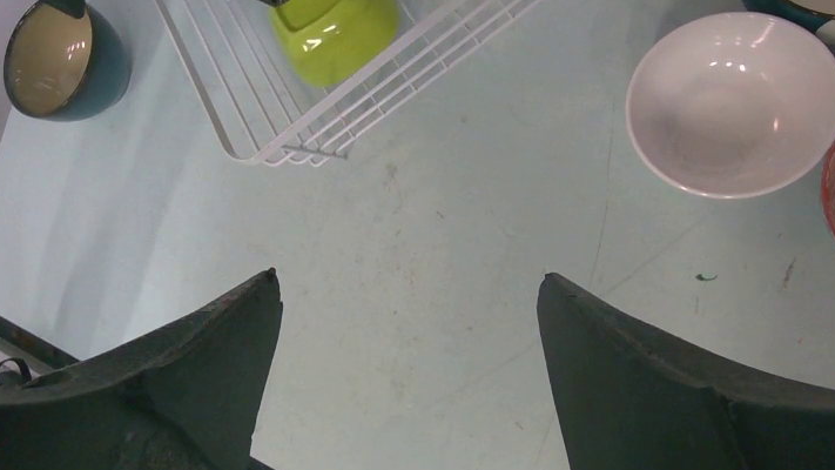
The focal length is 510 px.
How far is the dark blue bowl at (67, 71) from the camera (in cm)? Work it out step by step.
Real span ≈ 12.2 cm
Edges: (5, 58), (129, 67)
Apparent span = √((129 − 5)² + (67 − 58)²) = 124 px
Distance from the camera = focal length × real span / apparent span = 510 × 12.2 / 124 = 50.2 cm
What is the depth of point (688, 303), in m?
0.331
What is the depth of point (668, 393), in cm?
7.4
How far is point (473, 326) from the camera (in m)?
0.377
